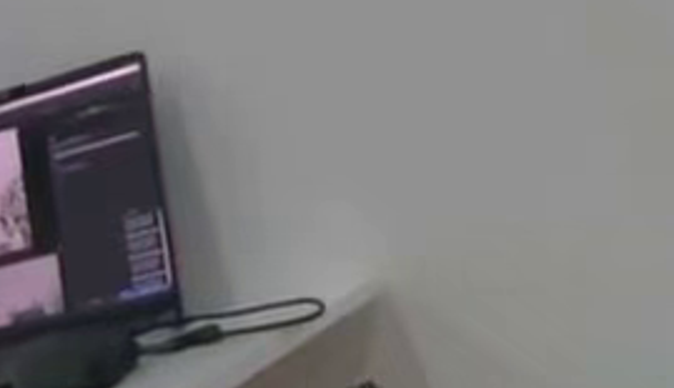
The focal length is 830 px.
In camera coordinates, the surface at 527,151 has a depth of 27.6in.
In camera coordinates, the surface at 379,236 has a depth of 30.2in.
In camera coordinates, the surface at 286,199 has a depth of 31.6in.
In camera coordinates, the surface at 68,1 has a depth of 34.9in.
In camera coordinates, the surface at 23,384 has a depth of 21.4in.
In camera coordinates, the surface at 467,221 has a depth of 28.7in.
